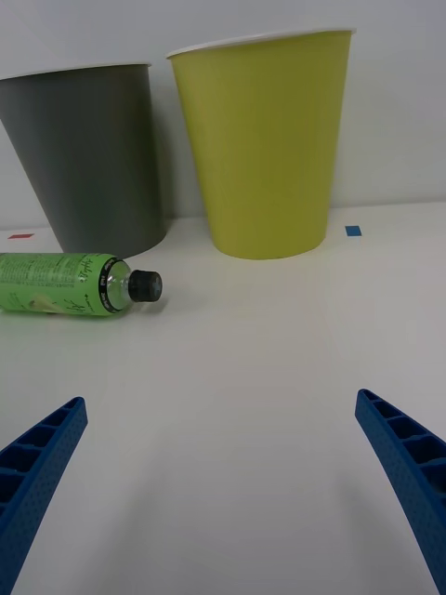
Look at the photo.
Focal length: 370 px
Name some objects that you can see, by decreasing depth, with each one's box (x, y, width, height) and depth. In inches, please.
dark gray bin: [0, 64, 165, 194]; 16.2 in
yellow bin: [167, 29, 187, 230]; 14.0 in
green plastic bottle: [0, 253, 162, 63]; 13.5 in

